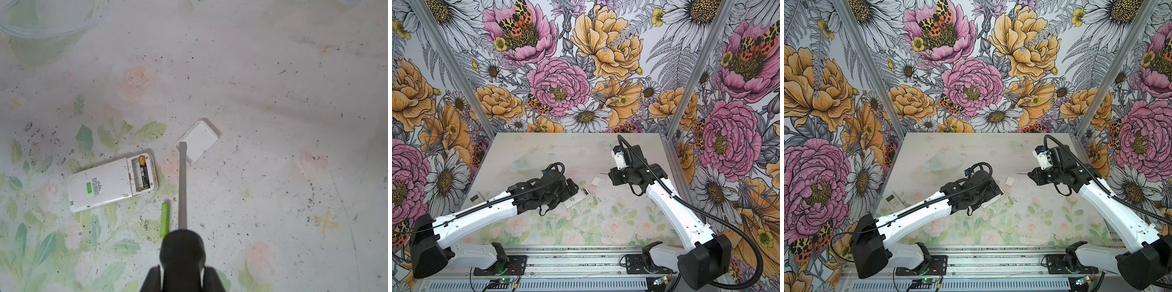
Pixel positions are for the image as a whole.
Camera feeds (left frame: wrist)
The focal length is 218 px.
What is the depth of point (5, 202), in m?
0.372
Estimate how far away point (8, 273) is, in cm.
34.8
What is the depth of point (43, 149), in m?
0.372
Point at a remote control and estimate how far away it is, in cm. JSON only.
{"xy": [105, 187], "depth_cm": 31.5}
